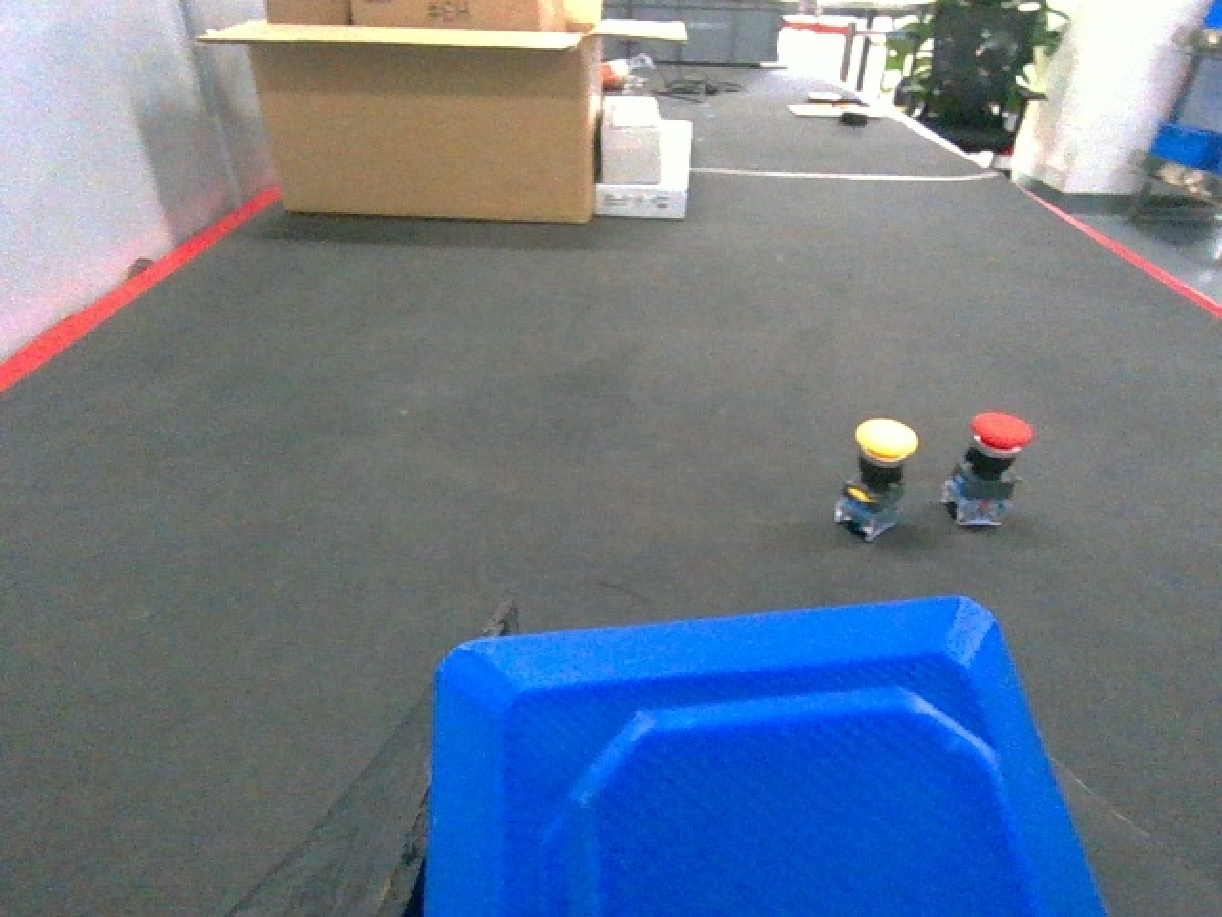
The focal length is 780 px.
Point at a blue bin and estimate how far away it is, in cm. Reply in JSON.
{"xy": [833, 763], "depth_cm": 5.9}
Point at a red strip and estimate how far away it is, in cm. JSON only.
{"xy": [58, 339], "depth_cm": 80.6}
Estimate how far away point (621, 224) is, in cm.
114.7
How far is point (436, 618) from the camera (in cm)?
47.9
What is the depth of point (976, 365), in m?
0.795
